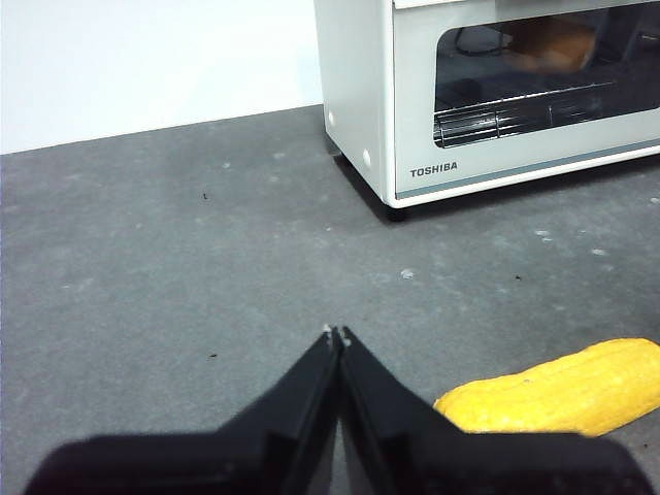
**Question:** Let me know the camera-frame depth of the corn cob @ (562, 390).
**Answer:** 20.3 cm

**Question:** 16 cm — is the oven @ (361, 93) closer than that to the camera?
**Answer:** No

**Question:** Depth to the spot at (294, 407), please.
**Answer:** 8.6 cm

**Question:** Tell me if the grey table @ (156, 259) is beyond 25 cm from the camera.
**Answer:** Yes

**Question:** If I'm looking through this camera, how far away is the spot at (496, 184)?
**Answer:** 40.5 cm

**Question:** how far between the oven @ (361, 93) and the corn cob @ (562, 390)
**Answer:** 27.6 cm

